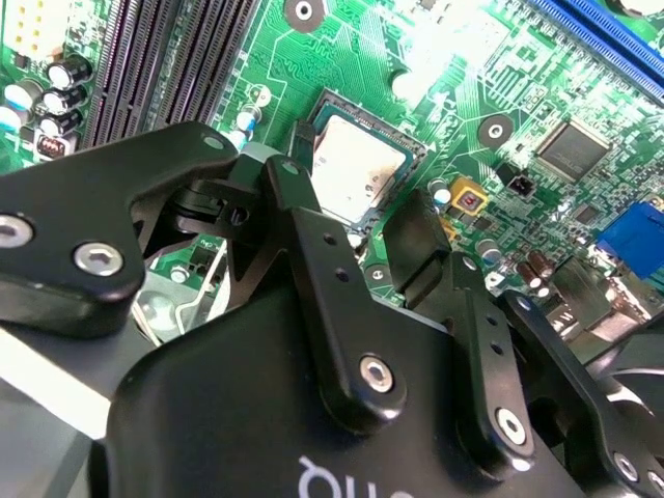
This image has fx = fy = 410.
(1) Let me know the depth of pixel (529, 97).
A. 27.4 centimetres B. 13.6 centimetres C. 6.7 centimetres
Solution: B. 13.6 centimetres
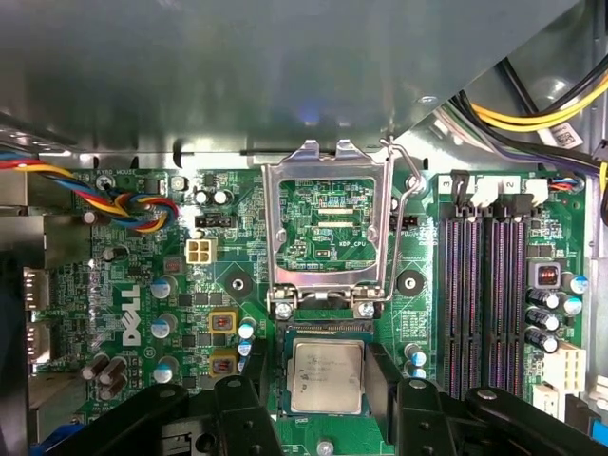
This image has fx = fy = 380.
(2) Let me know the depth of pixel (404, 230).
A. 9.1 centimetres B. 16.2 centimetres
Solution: B. 16.2 centimetres
